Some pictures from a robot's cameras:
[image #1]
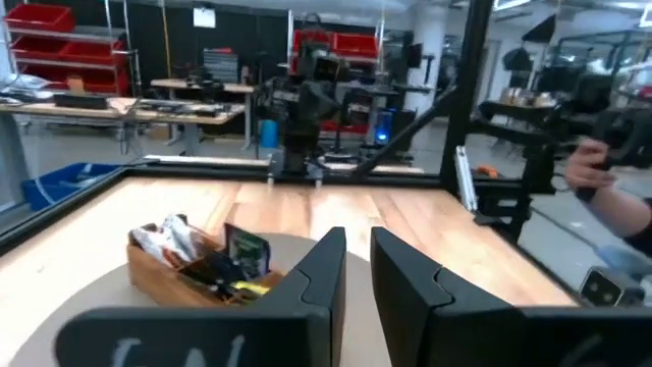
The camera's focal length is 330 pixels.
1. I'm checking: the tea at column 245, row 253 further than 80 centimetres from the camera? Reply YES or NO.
NO.
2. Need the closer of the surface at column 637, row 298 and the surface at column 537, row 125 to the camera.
The surface at column 637, row 298.
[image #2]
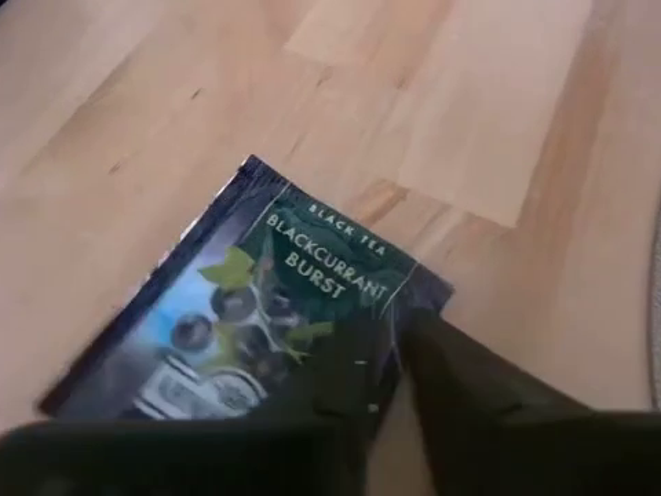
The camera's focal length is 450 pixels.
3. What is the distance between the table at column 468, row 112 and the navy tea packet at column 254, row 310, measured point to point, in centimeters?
8.3 centimetres.
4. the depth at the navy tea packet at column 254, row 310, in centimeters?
10.2 centimetres.
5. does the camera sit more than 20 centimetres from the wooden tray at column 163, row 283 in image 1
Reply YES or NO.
YES.
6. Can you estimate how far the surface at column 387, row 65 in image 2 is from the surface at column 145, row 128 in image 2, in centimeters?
7.4 centimetres.
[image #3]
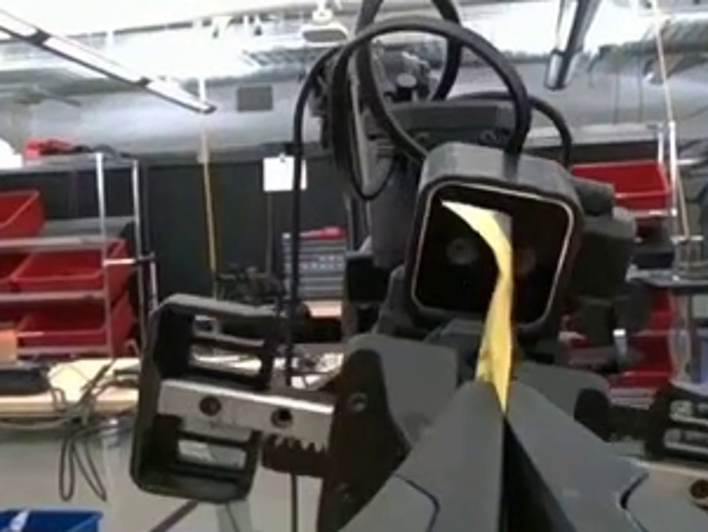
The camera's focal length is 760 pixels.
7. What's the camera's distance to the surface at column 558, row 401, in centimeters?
19.2 centimetres.
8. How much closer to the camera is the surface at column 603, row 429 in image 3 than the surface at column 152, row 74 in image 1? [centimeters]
381.4 centimetres.
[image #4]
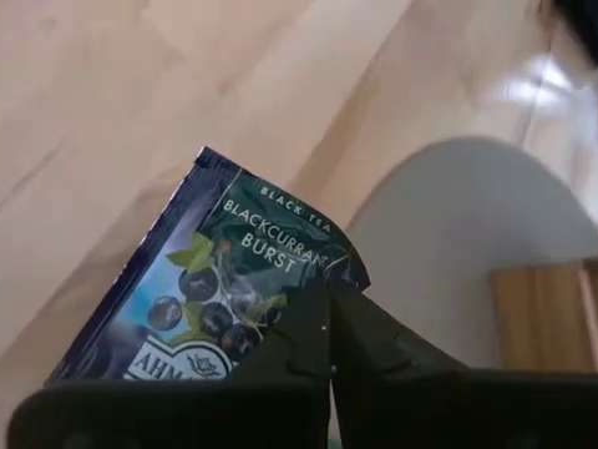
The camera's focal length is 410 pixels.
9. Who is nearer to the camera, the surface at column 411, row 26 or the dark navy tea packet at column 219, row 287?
The dark navy tea packet at column 219, row 287.
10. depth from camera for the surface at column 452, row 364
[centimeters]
6.5 centimetres.
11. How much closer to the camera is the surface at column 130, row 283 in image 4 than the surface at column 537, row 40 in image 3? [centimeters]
449.1 centimetres.
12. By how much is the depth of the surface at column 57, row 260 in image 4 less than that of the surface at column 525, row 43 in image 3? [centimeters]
446.1 centimetres.
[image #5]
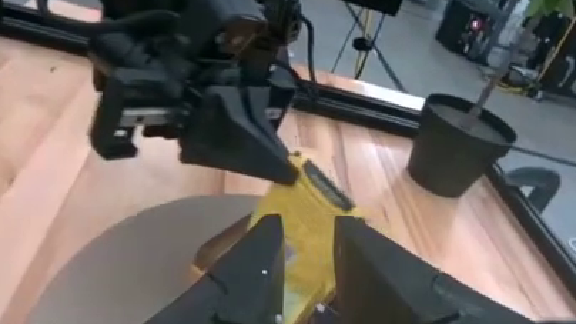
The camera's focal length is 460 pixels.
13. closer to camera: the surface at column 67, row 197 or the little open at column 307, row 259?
The little open at column 307, row 259.
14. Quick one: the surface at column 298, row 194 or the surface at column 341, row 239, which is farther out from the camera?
The surface at column 298, row 194.
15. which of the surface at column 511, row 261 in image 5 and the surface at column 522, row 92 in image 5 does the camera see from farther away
The surface at column 522, row 92 in image 5.
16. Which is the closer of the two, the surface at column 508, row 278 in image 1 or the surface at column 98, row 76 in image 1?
The surface at column 508, row 278 in image 1.
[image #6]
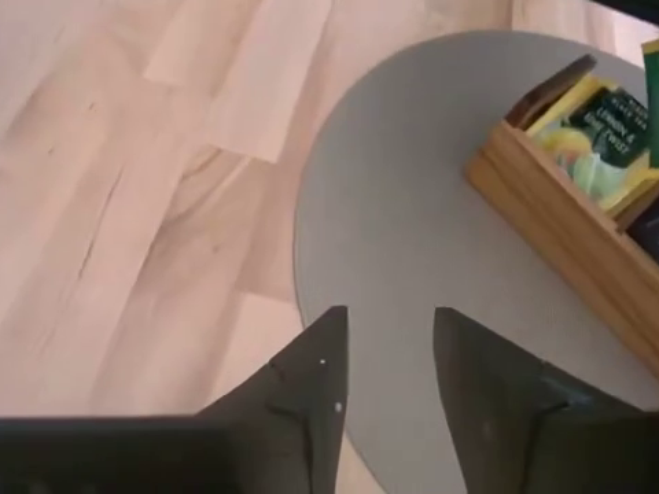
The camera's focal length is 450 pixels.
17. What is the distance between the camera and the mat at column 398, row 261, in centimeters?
24.4 centimetres.
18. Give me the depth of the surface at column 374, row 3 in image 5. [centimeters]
102.2 centimetres.
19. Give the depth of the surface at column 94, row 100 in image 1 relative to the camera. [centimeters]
191.4 centimetres.
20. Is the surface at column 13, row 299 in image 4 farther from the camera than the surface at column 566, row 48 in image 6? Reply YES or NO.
NO.
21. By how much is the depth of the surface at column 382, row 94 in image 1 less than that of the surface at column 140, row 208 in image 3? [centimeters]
86.3 centimetres.
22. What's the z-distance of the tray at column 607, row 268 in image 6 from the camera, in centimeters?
22.4 centimetres.
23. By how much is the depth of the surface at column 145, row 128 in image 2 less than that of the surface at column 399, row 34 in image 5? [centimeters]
455.2 centimetres.
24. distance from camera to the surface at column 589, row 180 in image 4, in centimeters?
36.9 centimetres.
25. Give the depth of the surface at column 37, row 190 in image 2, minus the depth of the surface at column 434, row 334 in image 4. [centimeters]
-8.9 centimetres.
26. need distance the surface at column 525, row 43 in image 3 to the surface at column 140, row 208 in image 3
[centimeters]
249.8 centimetres.
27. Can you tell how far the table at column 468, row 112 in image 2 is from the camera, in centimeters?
12.9 centimetres.
